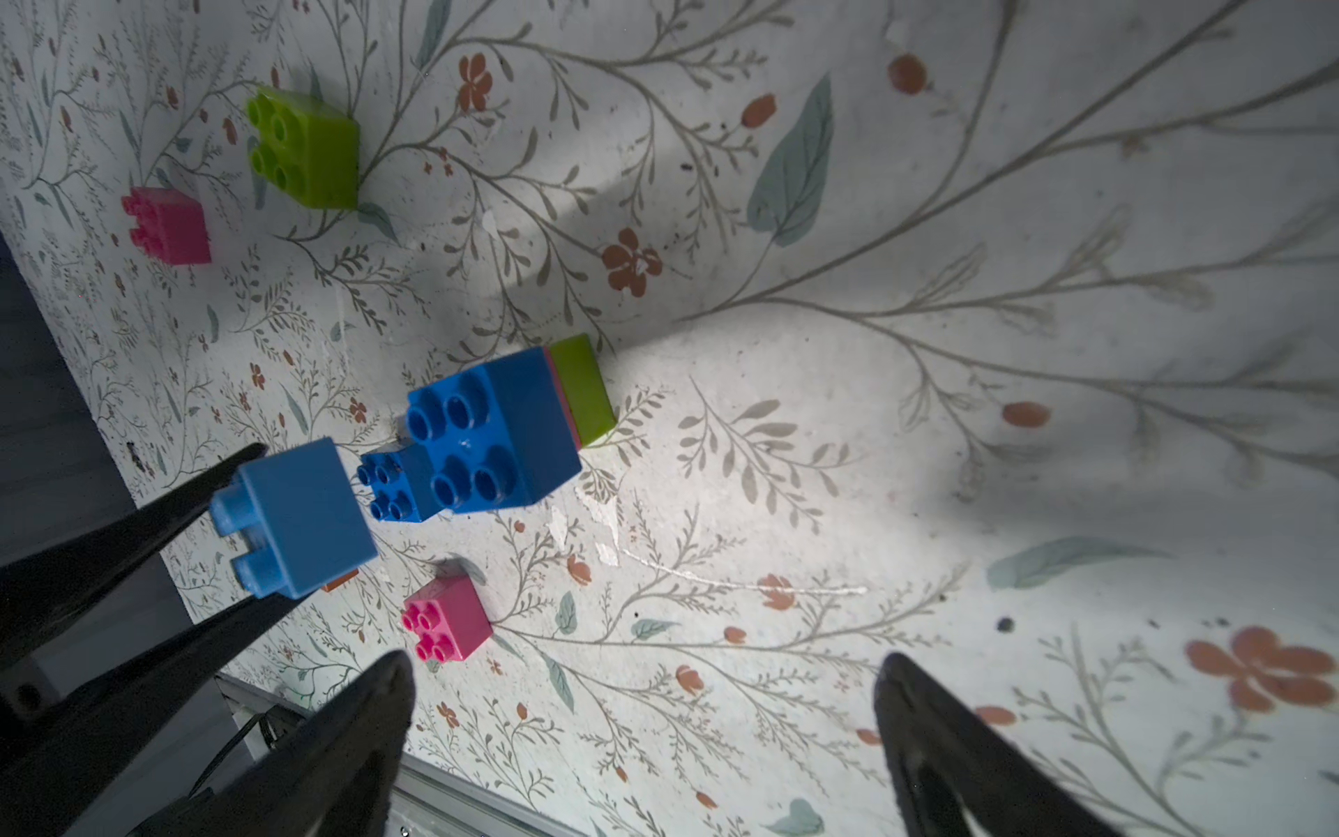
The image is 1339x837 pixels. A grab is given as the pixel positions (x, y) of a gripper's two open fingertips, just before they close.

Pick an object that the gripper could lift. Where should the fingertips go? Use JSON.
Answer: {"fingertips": [[484, 335], [596, 500]]}

